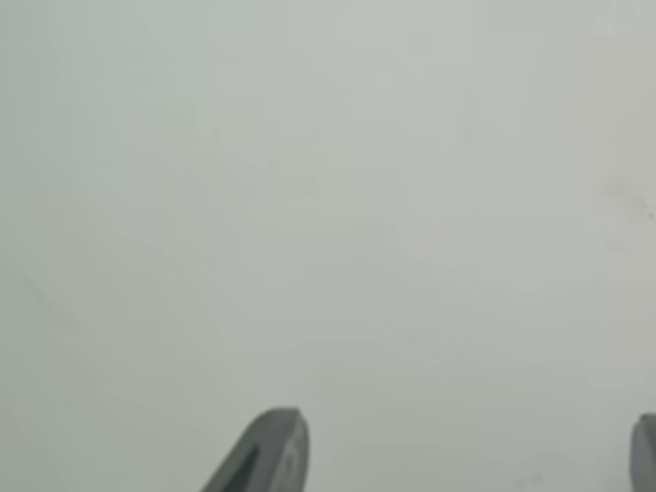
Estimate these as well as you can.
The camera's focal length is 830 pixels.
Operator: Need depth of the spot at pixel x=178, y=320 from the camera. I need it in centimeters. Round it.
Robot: 64 cm
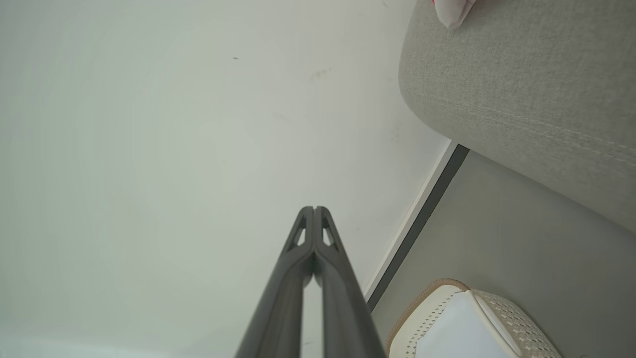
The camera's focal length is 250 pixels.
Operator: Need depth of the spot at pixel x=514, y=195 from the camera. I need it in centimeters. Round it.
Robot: 50 cm
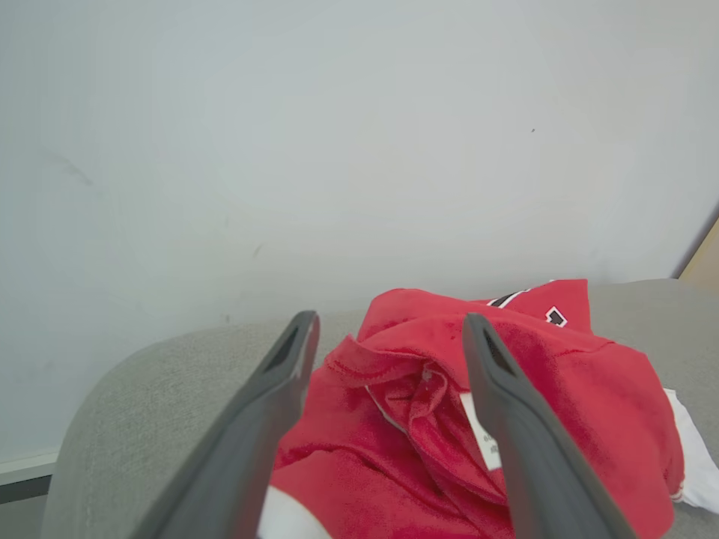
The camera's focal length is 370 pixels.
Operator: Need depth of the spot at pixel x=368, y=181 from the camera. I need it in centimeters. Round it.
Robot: 45 cm
